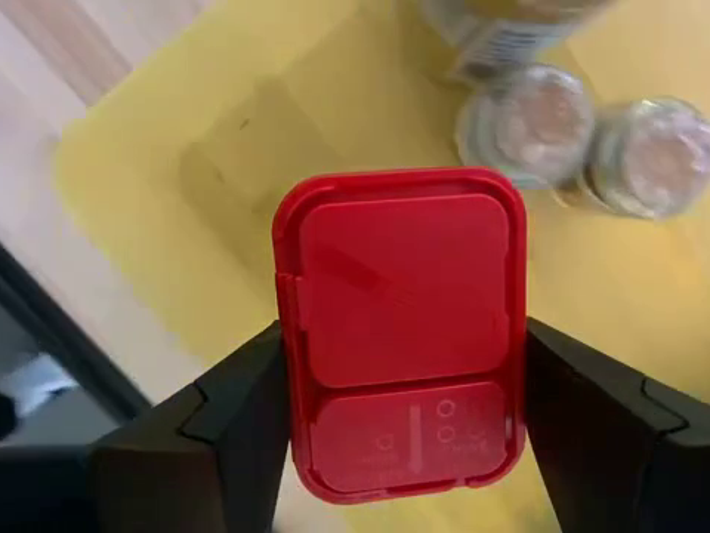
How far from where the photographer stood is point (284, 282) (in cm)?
8.7

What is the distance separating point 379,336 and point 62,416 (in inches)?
8.26

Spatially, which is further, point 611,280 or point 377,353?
point 611,280

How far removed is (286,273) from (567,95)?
0.109 m

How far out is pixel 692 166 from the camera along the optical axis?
0.475ft

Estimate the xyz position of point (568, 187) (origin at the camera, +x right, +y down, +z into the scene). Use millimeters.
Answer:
(80, -30, 178)

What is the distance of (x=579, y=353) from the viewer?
0.088 meters

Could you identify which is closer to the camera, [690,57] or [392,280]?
[392,280]

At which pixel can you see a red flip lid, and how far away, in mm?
(400, 333), 89 mm

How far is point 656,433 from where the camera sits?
61 mm

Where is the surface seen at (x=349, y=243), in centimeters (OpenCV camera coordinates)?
(-0.1, -0.4, 8.6)

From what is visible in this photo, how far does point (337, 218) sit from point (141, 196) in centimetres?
15.5

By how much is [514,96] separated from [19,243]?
21.3 cm

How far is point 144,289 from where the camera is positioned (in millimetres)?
218

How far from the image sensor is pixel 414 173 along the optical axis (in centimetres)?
8.6

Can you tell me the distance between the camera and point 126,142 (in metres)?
0.206

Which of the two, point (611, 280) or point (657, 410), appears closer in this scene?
point (657, 410)

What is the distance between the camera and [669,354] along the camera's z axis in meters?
0.218
